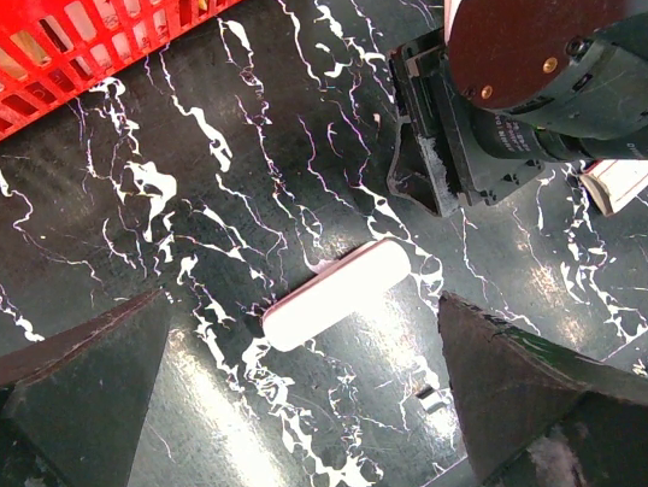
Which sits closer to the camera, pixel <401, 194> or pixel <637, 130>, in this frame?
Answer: pixel <637, 130>
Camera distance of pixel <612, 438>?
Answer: 2.6 inches
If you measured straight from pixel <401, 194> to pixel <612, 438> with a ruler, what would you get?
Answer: 11.0 inches
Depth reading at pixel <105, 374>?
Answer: 4.1 inches
